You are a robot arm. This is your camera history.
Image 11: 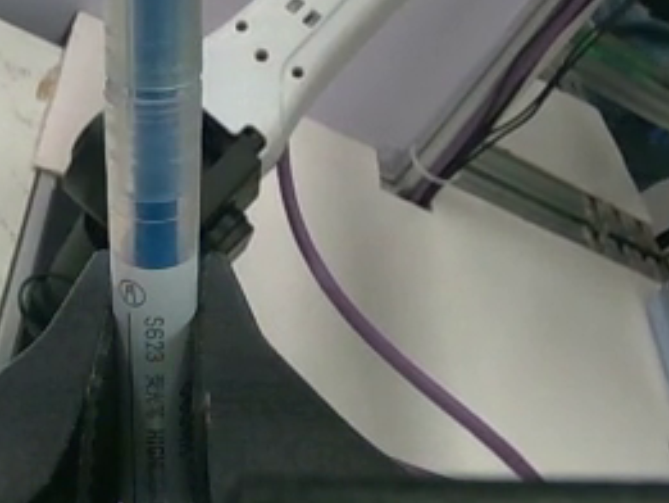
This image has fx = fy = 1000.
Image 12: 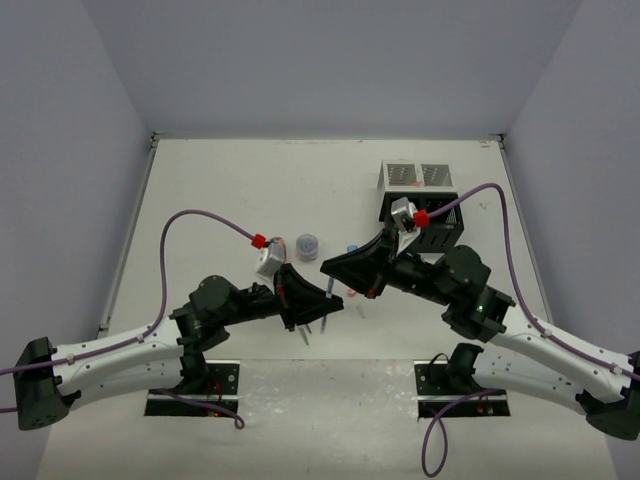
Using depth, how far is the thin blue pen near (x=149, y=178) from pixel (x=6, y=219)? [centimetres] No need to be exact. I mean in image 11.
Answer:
roughly 49 centimeters
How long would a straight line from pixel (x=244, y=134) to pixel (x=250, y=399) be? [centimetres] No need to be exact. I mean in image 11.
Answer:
roughly 37 centimeters
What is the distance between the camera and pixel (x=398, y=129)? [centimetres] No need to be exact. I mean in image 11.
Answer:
roughly 83 centimeters
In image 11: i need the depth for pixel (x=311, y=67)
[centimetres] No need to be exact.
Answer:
roughly 46 centimeters
